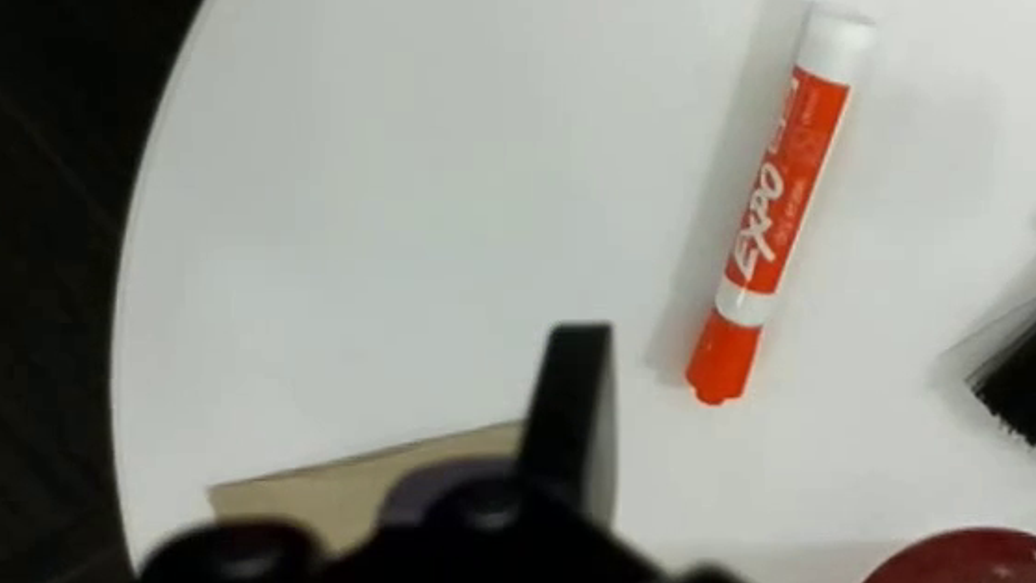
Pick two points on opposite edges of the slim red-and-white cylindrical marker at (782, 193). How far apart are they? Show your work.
Real size ~ 11.8 cm
Edges: (712, 403), (845, 11)
Apparent size = sqrt((845 - 712)**2 + (403 - 11)**2) = 414 px
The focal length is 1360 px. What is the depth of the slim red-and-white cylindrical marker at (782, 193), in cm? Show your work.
Distance = focal length * real size / apparent size = 1360 * 11.8 / 414 = 38.8 cm
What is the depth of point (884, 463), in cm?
42.6
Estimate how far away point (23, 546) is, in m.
1.212
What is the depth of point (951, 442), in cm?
42.4
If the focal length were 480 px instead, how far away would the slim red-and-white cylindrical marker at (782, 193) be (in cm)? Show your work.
Distance = focal length * real size / apparent size = 480 * 11.8 / 414 = 13.7 cm
